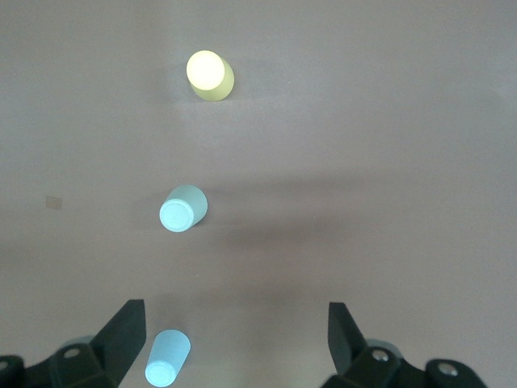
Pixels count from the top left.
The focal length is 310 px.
What left-right and up-down translation of the end effector aligns it with the blue cup at 186,206, leaving depth alone? Roughly is fine. Answer: 11 centimeters left / 0 centimeters up
Checking: how far is the blue cup at 186,206 from my camera right now? Roughly is fine. Answer: 50 centimeters
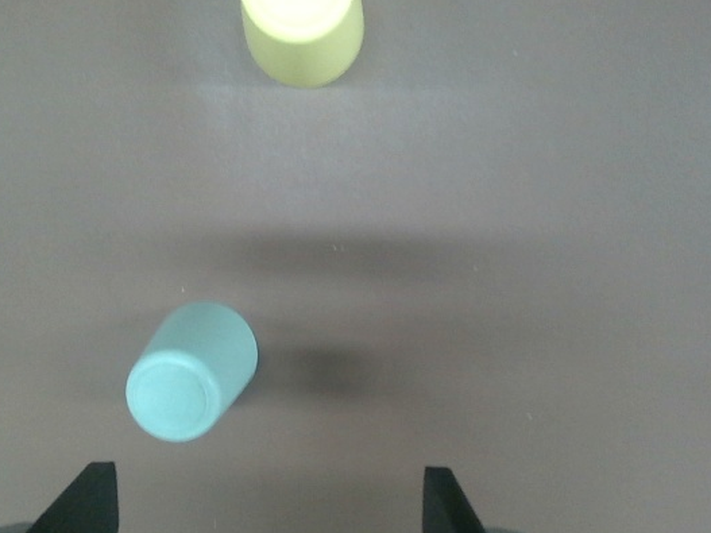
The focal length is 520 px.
What left-right and up-down translation of the end effector aligns it with the yellow cup at 301,8, leaving depth alone? Roughly is fine. Answer: 1 centimeter right / 18 centimeters up
Checking: how far is the blue cup at 196,366 from my camera right now? Roughly is fine. Answer: 30 centimeters
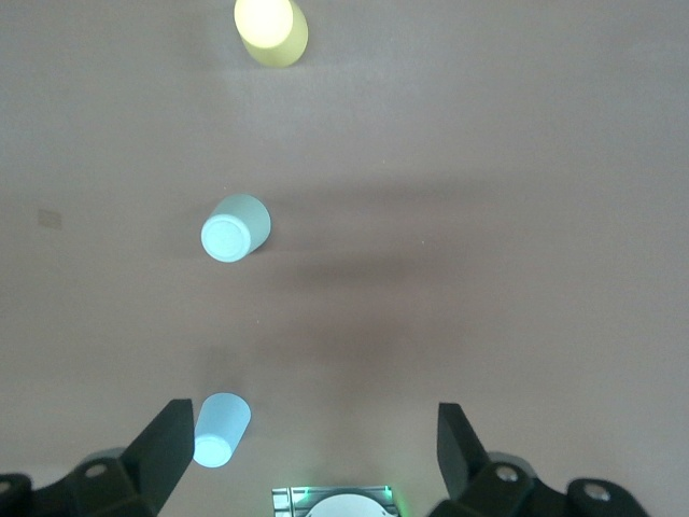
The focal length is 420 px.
What left-right and up-down translation of the end effector aligns it with the blue cup at 238,226, leaving depth alone? Roughly is fine. Answer: 11 centimeters left / 6 centimeters up
Checking: how far is the blue cup at 238,226 from my camera right now? Roughly is fine. Answer: 46 centimeters
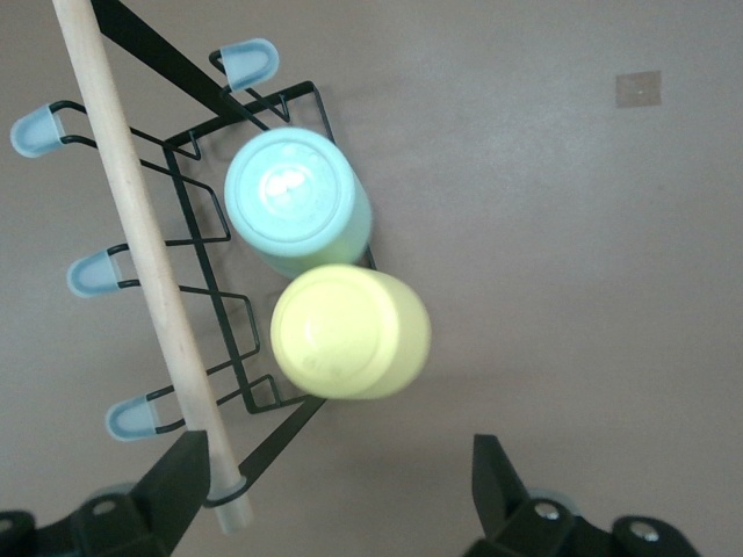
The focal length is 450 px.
What left-right and up-down translation of the end effector aligns it with the blue cup at 295,196, leaving depth alone? Roughly is fine. Answer: 2 centimeters left / 9 centimeters up
Checking: how far is the yellow cup at 350,325 from my camera right now? Roughly is fine. Answer: 18 centimeters
